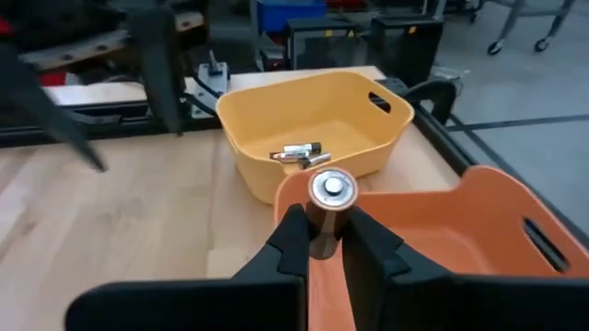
Which sits in front relative to the camera, the battery near <332, 187> or the yellow bin near <316, 108>? Answer in a sentence.
=> I'd say the battery.
What's the minimum gripper opening that fits around the battery near <332, 187> in millimeters? Tell me briefly.
=> Roughly 13mm.
Need depth of the orange bin near <463, 223> from the camera. (Unit: millimeters) Tell me briefly.
=> Roughly 289mm from the viewpoint.
